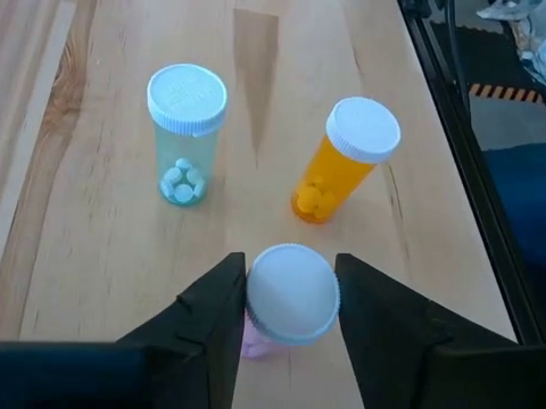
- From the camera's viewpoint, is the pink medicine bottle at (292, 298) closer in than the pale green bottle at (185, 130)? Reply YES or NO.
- YES
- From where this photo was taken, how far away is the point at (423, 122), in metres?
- About 0.258 metres
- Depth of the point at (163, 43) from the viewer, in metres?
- About 0.233 metres
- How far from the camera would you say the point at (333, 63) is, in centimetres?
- About 26.1 centimetres
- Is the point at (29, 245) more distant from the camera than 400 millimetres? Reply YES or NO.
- NO
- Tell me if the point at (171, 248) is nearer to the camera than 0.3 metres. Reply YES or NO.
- YES
